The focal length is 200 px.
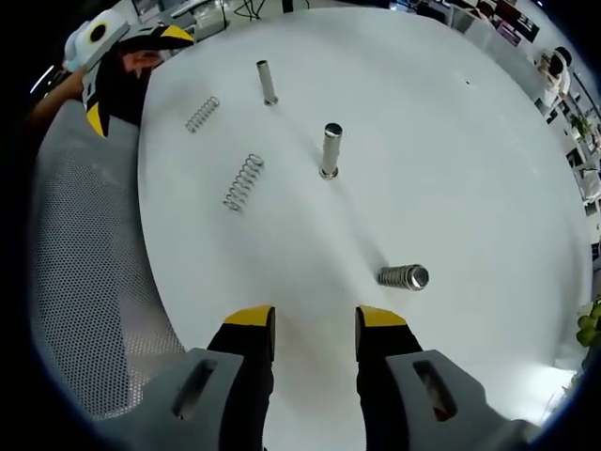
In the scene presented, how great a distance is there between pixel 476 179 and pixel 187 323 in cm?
34.0

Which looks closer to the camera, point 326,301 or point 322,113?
point 326,301

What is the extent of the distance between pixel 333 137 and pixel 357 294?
0.114 metres

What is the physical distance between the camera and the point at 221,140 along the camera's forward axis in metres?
0.188

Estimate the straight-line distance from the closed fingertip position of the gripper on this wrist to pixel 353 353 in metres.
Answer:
0.053

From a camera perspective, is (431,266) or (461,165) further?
(461,165)

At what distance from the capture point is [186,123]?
0.200 meters

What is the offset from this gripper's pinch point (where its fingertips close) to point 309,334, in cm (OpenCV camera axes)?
(-0.3, 2.3, 1.1)

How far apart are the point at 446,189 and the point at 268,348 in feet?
0.665

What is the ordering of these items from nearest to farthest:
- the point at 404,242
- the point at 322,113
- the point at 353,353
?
the point at 353,353 → the point at 404,242 → the point at 322,113

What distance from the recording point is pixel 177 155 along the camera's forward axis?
0.187 meters

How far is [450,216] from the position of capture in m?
0.157

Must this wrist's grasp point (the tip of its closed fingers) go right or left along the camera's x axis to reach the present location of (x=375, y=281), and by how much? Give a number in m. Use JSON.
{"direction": "right", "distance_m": 0.048}

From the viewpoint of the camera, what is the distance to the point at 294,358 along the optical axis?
0.132 meters

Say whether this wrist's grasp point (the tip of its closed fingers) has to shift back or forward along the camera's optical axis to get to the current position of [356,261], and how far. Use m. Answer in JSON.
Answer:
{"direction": "forward", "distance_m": 0.025}

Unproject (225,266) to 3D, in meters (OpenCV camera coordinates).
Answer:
(-0.068, 0.036, 0.153)

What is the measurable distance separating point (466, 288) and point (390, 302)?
3.35 inches

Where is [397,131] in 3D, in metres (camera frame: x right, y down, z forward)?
(0.097, -0.100, 0.184)

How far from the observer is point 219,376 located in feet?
0.156

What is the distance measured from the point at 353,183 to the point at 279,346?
0.149 metres

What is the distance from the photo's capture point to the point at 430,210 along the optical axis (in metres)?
0.159

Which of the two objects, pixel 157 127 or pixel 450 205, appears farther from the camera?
pixel 157 127

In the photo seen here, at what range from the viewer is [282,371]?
128mm

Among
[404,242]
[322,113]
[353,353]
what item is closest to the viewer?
[353,353]

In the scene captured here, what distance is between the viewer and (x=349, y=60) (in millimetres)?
227

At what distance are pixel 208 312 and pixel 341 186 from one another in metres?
0.159

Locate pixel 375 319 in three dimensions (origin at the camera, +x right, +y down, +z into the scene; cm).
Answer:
(3.2, 4.6, 8.3)
